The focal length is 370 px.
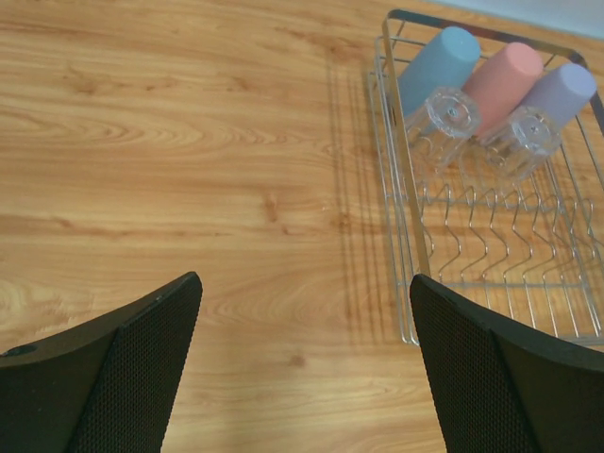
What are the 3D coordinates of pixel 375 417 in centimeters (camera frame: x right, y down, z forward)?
(6.8, 19.3, 37.5)

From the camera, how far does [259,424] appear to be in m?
0.346

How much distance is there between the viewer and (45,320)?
1.086 feet

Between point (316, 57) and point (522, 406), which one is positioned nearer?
point (522, 406)

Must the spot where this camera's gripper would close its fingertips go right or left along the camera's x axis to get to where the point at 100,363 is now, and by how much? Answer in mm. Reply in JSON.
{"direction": "left", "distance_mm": 43}

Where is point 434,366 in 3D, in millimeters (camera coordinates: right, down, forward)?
(41, 45, 120)

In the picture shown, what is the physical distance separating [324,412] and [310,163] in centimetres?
28.3

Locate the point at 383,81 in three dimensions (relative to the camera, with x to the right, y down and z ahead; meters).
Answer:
(0.106, -0.208, 0.518)

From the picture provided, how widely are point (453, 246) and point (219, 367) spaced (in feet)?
1.043

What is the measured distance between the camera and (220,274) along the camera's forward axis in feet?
1.267

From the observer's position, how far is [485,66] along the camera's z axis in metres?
0.463

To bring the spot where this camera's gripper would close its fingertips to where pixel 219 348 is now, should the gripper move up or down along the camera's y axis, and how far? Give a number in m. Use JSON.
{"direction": "down", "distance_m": 0.097}

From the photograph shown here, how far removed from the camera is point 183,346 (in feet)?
0.418

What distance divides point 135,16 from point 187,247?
324 mm

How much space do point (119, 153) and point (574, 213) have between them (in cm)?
62.3

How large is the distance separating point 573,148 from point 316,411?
587 mm

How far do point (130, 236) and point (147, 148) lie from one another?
0.346ft

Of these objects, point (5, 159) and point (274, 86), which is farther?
point (274, 86)

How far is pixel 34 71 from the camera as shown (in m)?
0.412

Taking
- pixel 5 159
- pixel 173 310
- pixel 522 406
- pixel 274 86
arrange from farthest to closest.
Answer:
pixel 274 86 → pixel 5 159 → pixel 173 310 → pixel 522 406

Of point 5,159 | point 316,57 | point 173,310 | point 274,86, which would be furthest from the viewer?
point 316,57

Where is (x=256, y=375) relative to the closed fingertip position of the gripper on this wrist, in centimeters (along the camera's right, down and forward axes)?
(-5.0, 12.3, 21.2)

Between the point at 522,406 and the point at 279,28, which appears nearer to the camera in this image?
the point at 522,406

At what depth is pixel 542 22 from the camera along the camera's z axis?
2.411 ft

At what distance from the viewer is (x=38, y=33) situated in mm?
429

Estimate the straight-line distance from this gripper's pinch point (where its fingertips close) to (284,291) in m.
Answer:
0.254

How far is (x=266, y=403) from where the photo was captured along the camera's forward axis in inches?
13.93
